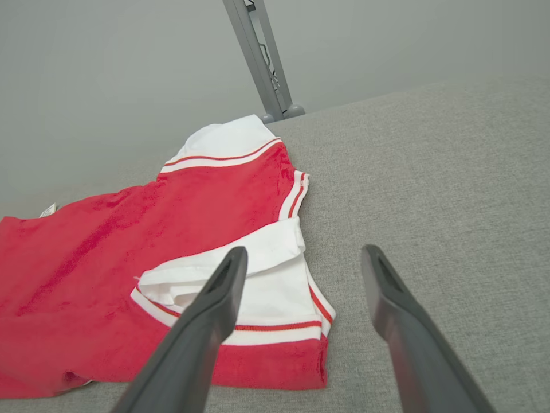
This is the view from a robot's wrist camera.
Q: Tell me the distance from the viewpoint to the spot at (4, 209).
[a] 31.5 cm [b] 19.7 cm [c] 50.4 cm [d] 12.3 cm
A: [c]
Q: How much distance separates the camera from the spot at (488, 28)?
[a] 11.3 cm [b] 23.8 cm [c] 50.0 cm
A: [c]
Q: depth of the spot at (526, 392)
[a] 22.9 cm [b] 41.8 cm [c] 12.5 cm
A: [c]
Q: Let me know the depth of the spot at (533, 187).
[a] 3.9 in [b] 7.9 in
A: [b]
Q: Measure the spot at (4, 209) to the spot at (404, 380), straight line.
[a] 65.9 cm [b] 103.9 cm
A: [a]
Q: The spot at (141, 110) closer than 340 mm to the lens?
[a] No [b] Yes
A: [a]
